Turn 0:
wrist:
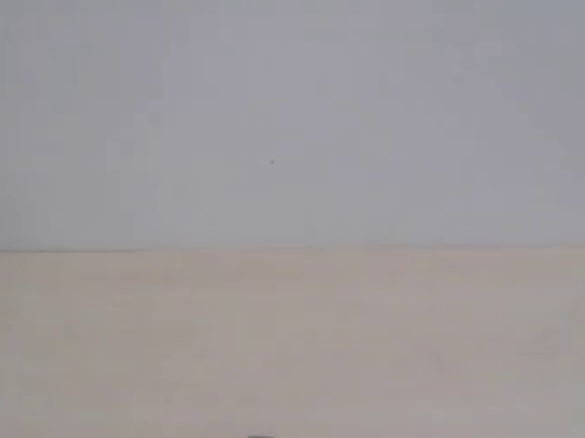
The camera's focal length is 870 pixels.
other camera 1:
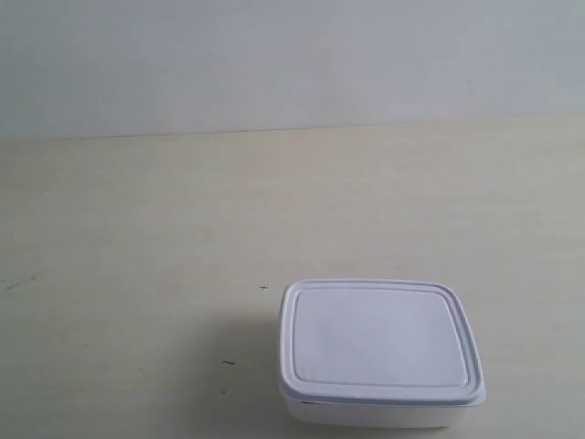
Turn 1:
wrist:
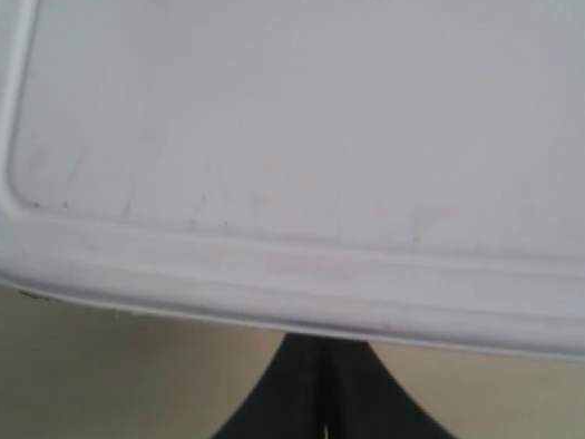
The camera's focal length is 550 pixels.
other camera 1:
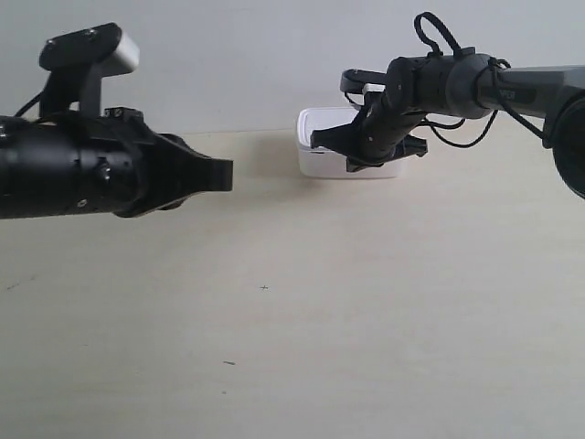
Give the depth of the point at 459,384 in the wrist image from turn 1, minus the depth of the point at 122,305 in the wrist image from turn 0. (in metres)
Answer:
-0.462 meters
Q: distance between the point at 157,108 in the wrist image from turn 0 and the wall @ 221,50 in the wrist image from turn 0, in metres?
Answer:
0.061 meters
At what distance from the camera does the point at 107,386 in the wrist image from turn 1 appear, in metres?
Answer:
0.180 meters
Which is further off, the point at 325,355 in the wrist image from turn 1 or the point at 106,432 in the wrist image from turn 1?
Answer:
The point at 106,432 in the wrist image from turn 1
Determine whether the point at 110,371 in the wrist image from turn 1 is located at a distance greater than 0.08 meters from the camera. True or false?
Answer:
True
